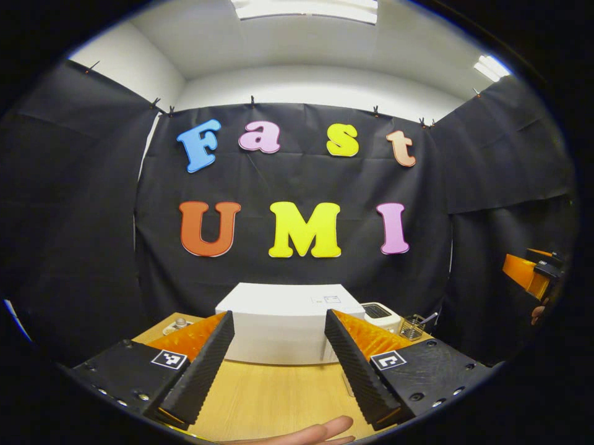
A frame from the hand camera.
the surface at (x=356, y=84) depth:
120 centimeters
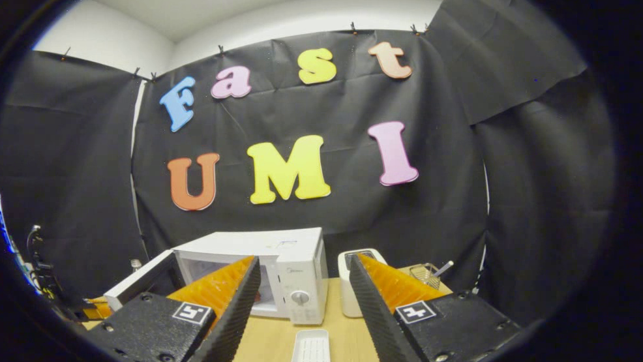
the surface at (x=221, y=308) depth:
7 centimeters
